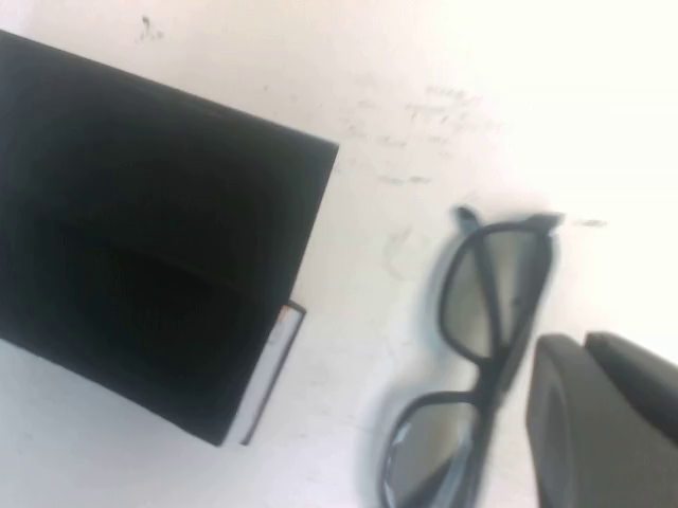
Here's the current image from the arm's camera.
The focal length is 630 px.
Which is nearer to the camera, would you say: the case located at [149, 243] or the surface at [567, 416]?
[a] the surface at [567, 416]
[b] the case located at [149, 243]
[a] the surface at [567, 416]
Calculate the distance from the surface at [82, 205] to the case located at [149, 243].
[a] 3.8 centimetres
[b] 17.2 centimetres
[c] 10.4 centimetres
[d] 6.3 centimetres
[a] 3.8 centimetres
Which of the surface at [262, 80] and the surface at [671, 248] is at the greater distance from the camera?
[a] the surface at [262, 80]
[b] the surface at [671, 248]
[a] the surface at [262, 80]
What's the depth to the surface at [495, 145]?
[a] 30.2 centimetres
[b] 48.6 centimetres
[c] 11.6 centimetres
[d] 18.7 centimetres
[a] 30.2 centimetres
